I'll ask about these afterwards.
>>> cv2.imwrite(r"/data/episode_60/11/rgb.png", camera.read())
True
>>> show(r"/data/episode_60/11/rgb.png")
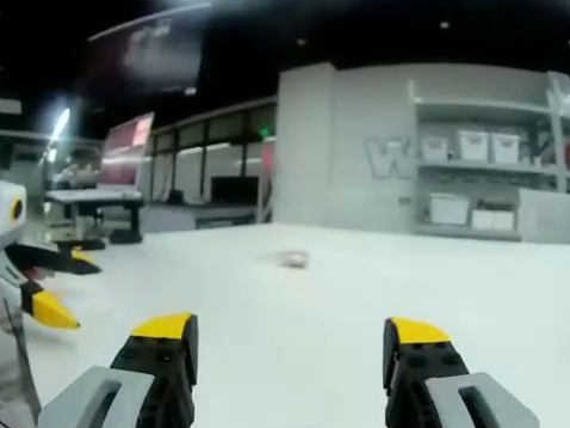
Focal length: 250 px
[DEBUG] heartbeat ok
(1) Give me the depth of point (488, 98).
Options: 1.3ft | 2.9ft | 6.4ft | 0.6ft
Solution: 6.4ft
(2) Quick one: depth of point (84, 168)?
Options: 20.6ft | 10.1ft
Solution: 10.1ft
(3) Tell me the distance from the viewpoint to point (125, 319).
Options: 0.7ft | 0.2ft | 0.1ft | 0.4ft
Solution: 0.7ft
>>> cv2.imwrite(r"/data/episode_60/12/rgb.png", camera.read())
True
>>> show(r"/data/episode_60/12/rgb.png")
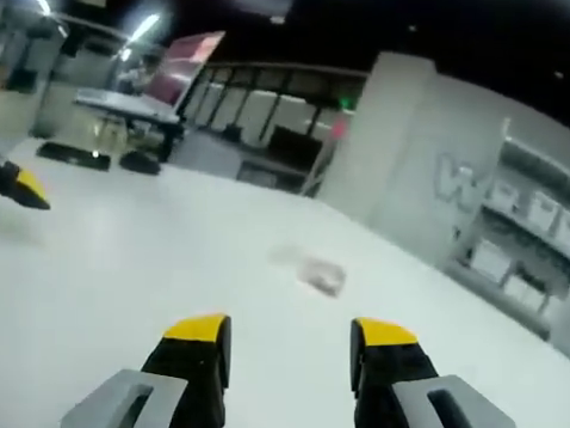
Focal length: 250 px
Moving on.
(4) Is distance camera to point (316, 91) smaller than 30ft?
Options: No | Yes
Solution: Yes
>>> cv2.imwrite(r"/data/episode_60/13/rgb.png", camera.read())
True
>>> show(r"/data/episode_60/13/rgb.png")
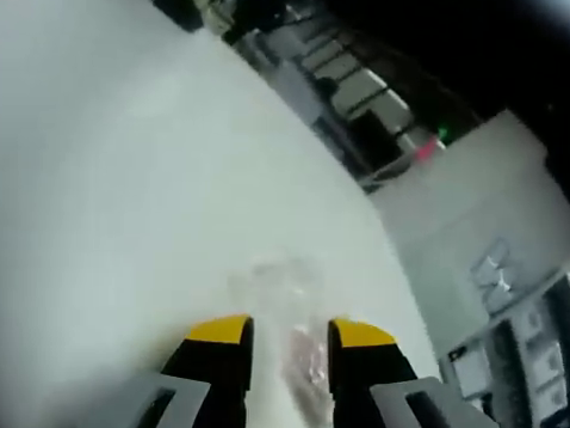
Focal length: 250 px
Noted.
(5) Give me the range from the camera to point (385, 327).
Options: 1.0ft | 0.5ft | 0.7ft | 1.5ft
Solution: 1.0ft
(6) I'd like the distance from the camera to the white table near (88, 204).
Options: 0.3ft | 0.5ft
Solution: 0.3ft
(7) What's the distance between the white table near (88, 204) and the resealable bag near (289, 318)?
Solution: 0.4ft
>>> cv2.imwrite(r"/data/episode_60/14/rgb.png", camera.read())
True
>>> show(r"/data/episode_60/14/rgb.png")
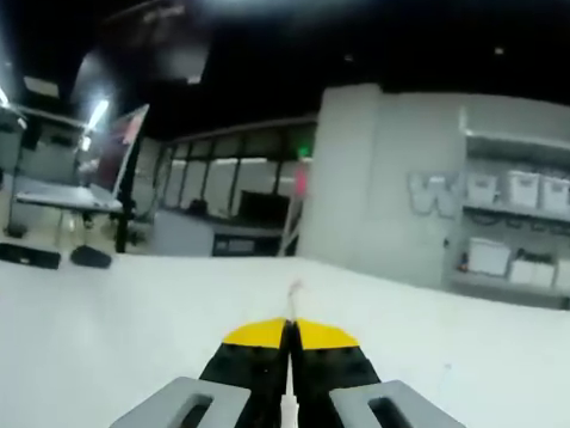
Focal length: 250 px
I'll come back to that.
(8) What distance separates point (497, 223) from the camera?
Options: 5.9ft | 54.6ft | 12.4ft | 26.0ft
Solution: 5.9ft
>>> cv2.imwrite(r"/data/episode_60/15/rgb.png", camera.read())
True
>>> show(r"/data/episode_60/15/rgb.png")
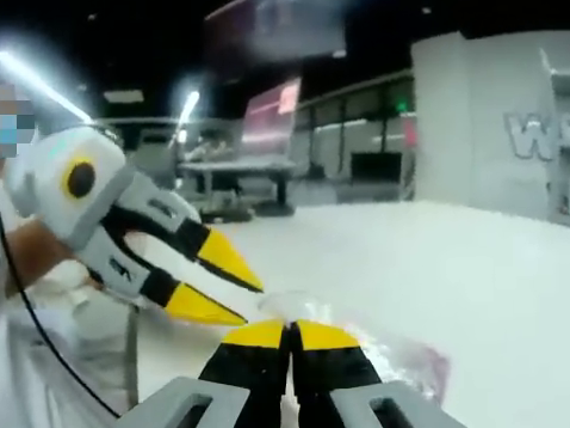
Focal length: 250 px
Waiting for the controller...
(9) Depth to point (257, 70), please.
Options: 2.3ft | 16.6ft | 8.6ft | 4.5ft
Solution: 2.3ft
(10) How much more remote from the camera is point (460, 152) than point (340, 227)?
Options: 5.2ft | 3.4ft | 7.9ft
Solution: 5.2ft
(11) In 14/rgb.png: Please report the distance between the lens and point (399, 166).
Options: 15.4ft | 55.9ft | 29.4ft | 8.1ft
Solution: 8.1ft
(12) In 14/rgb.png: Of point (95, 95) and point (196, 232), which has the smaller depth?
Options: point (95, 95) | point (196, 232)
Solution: point (95, 95)
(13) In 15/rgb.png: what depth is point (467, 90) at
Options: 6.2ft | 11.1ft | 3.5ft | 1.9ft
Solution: 6.2ft
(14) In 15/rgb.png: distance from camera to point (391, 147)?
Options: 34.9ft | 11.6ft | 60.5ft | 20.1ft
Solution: 11.6ft
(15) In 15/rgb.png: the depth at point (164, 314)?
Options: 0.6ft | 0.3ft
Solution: 0.6ft
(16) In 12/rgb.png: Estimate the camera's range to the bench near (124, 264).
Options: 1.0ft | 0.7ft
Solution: 0.7ft
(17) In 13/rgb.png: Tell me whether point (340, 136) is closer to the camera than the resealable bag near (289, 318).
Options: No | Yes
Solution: No
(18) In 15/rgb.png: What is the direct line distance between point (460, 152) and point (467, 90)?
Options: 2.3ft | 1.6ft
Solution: 2.3ft
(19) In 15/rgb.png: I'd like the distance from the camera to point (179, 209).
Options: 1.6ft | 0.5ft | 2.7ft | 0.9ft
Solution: 0.5ft
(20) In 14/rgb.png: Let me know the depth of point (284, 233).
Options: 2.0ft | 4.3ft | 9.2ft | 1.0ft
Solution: 9.2ft
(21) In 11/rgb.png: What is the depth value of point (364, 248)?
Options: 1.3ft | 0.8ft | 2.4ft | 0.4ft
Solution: 2.4ft
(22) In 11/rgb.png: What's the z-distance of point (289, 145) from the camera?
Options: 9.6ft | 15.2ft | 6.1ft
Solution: 9.6ft
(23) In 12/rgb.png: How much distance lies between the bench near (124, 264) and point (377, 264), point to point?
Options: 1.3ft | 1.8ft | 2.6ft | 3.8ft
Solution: 1.8ft
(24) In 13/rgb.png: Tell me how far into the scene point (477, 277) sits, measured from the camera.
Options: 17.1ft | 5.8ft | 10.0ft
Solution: 5.8ft
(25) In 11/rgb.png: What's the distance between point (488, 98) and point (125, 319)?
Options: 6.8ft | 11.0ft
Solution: 11.0ft
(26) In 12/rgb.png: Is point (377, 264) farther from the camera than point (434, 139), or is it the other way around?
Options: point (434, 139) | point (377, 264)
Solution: point (434, 139)
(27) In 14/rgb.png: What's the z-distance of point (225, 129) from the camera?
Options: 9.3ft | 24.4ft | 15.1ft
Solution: 15.1ft
